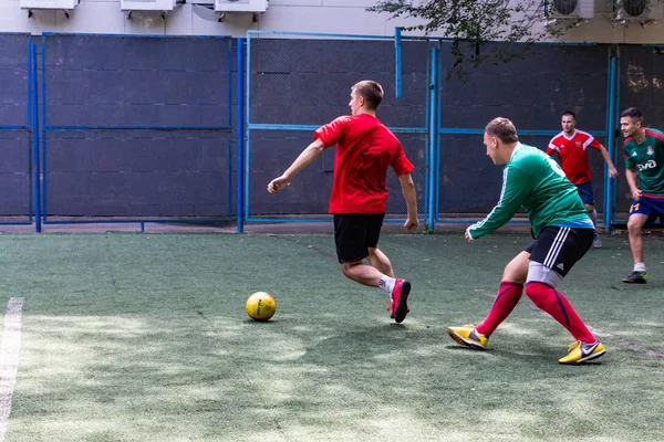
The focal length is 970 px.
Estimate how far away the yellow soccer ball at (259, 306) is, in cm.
726.2
